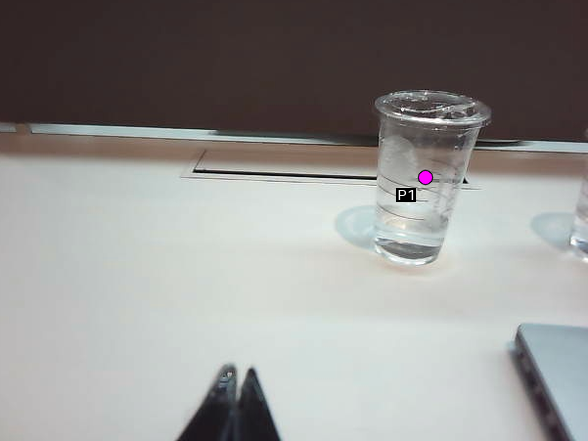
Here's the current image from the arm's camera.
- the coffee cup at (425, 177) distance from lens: 15.0 inches.
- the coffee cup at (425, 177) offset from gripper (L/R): 5.0 inches right.
